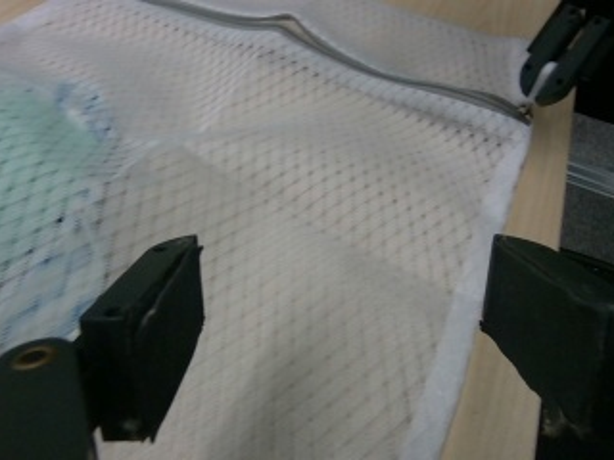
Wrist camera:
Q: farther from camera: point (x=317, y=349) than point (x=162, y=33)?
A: Nope
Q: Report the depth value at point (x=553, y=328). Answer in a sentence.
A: Seen from the camera, point (x=553, y=328) lies at a depth of 75 mm.
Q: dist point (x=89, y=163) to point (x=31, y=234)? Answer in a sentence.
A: From point (x=89, y=163) to point (x=31, y=234) it is 38 mm.
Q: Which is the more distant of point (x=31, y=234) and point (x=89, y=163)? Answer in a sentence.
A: Of point (x=31, y=234) and point (x=89, y=163), the one farther from the camera is point (x=89, y=163).
